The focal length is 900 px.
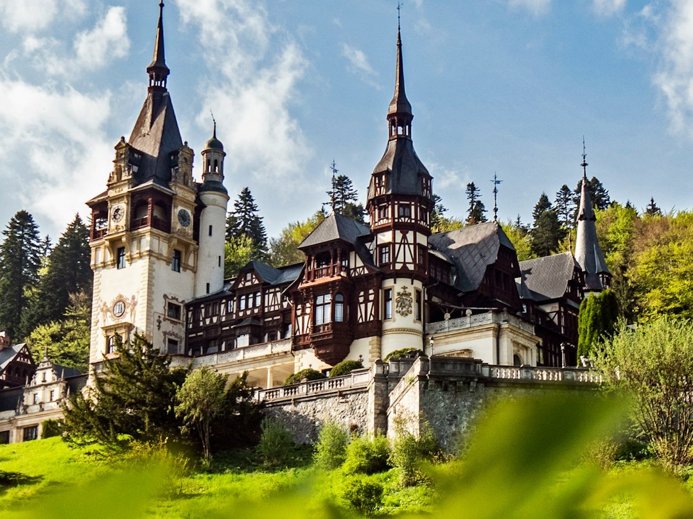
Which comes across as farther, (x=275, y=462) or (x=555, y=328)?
(x=555, y=328)

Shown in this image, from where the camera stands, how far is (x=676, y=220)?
58291 mm

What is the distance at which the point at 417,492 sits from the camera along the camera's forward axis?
22176 millimetres

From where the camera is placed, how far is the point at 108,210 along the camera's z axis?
53944 mm

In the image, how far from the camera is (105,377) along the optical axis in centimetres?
3186

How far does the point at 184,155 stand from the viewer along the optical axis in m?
54.6

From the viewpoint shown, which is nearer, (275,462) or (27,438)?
(275,462)

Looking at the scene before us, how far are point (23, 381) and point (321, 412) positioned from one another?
34.2 meters

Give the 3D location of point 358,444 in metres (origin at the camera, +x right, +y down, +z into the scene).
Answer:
(0.37, 5.76, 27.90)

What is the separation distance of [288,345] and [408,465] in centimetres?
1981

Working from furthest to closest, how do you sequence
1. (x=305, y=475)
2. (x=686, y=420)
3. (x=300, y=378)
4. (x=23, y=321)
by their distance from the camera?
(x=23, y=321) > (x=300, y=378) > (x=686, y=420) > (x=305, y=475)

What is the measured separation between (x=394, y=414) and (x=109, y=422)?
9.48 m

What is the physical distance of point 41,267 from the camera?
80.8 m

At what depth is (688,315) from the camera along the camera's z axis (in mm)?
45269

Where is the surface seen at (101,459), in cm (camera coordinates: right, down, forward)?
(-826, 681, 3123)

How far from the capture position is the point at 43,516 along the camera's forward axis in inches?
14.5

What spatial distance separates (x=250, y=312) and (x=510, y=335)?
49.3 feet

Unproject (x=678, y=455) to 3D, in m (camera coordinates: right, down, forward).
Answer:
(8.45, 4.99, 22.17)

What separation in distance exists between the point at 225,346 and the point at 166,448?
2012 cm

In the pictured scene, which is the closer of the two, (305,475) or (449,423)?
(305,475)

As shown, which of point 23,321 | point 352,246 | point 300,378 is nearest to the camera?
point 300,378

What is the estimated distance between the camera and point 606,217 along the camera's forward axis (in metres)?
66.1

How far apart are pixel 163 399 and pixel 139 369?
1.32 meters
